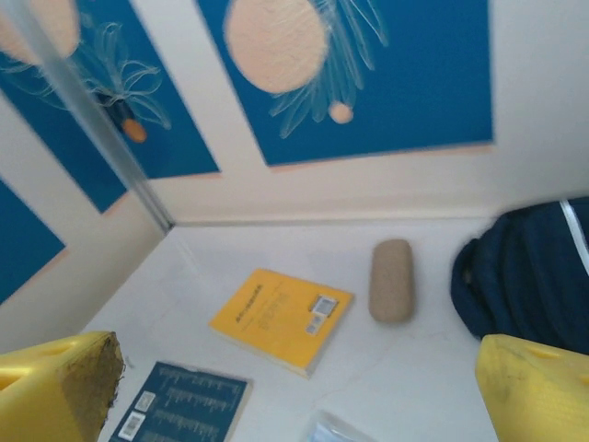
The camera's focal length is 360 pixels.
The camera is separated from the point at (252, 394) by 49.6 cm.
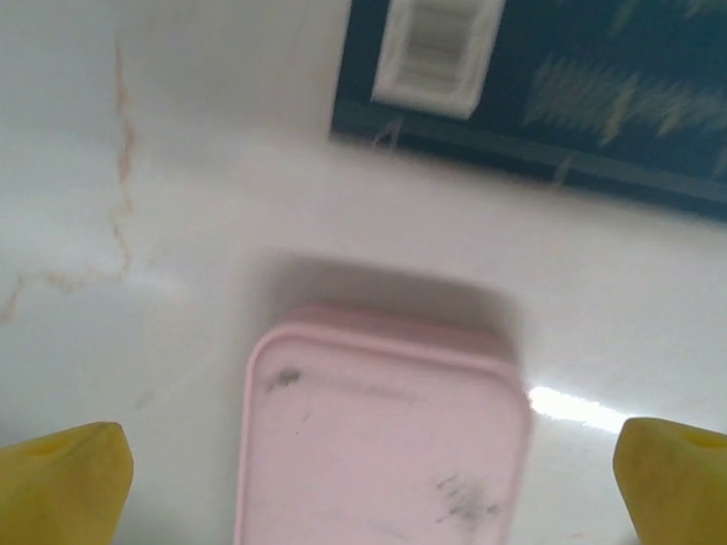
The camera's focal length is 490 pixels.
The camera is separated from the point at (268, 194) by 16.1 cm.
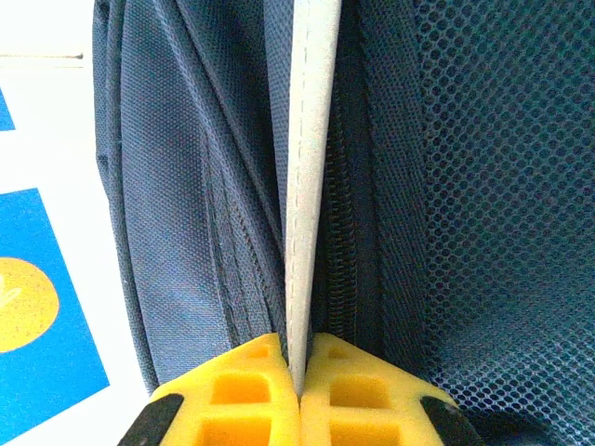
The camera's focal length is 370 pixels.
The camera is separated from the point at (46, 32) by 62.6 cm.
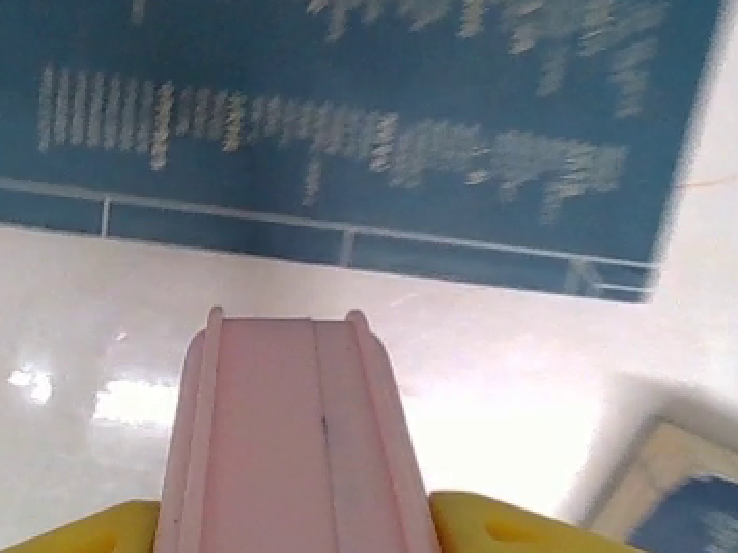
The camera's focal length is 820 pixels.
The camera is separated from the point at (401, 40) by 15.4 cm.
